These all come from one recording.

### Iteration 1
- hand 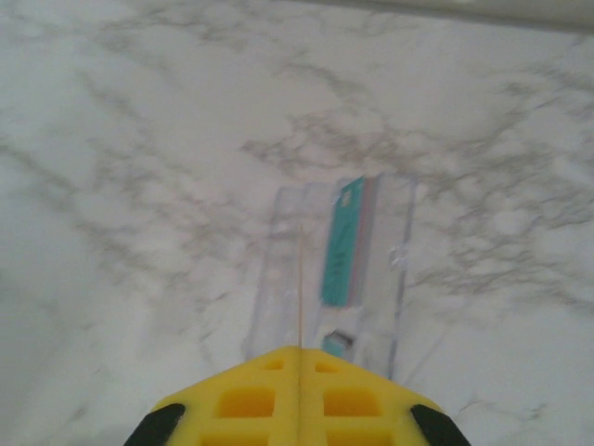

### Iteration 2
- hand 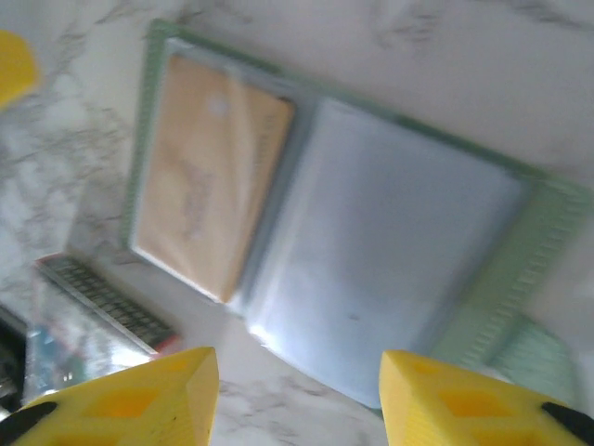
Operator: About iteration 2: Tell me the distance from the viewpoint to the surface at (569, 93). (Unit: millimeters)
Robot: 96 millimetres
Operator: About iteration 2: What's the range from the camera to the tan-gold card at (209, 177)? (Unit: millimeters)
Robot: 153 millimetres

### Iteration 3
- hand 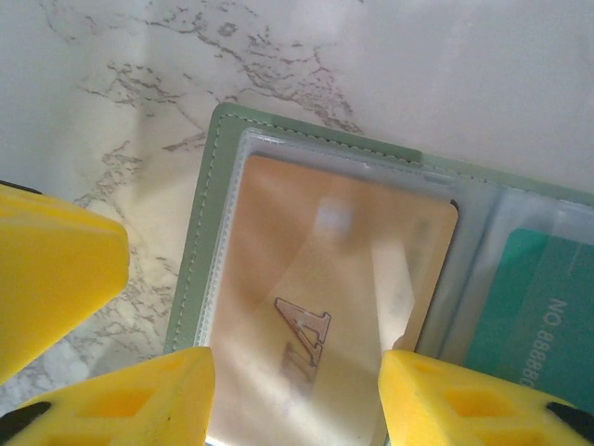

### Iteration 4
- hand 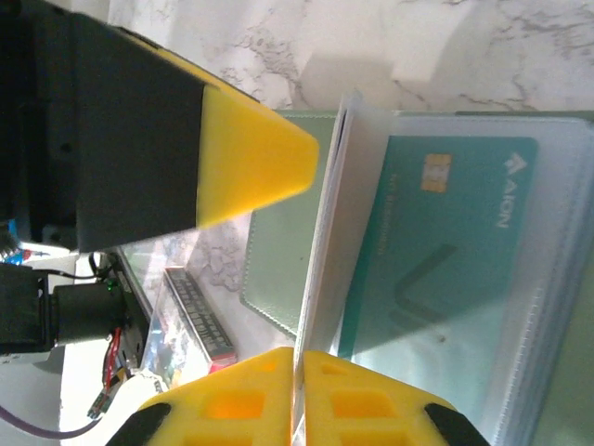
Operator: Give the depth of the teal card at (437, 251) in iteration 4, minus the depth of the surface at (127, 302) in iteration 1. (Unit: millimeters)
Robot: -220 millimetres
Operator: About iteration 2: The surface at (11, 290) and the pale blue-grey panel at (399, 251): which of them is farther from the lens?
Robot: the surface at (11, 290)
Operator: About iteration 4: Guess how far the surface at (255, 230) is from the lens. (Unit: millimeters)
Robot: 194 millimetres
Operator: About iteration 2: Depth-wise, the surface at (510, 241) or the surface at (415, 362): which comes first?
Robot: the surface at (415, 362)
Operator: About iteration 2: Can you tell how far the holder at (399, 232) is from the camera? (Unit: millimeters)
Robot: 124 millimetres
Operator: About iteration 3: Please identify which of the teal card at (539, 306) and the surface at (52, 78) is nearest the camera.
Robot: the teal card at (539, 306)
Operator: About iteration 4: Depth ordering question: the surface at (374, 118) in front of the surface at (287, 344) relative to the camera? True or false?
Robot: true
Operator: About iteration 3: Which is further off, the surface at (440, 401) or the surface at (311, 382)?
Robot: the surface at (311, 382)
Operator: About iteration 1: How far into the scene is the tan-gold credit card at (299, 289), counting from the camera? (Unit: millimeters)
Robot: 318 millimetres
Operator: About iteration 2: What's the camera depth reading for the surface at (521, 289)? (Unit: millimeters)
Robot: 111 millimetres
